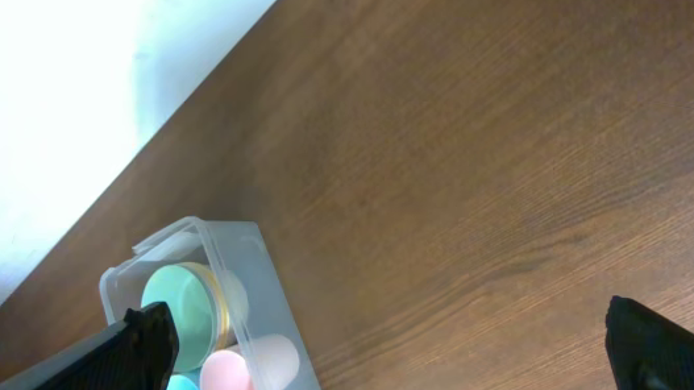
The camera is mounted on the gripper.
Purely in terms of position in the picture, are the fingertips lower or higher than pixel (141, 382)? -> The fingertips are higher in the picture.
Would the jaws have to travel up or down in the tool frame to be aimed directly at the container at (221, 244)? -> The gripper should go down.
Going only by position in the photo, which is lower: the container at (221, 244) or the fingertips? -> In the photo, the fingertips appear lower than the container at (221, 244).
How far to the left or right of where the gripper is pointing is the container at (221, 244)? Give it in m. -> Probably 0.170m left.
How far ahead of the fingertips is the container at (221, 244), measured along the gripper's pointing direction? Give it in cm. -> I'd say 30.4cm.
